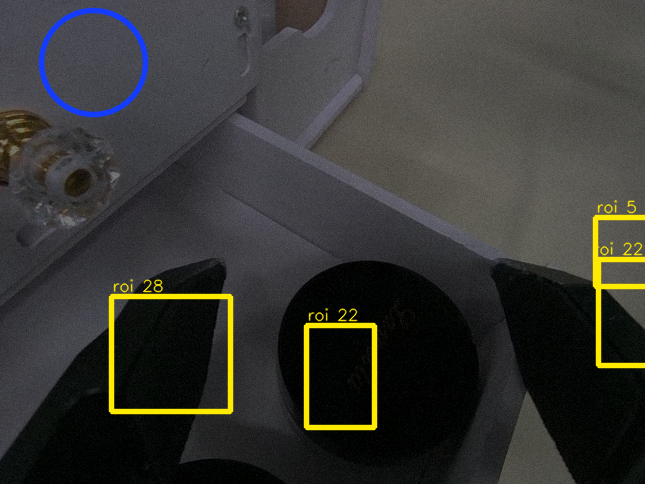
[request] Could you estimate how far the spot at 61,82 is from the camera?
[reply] 2.8 inches
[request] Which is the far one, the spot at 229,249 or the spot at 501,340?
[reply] the spot at 229,249
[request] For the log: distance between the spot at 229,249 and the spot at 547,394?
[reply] 4.1 inches
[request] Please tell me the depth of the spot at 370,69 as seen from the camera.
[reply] 8.9 inches
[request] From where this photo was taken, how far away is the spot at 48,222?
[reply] 3.0 inches
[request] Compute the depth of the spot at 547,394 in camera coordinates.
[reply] 2.8 inches
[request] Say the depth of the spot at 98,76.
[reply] 3.0 inches
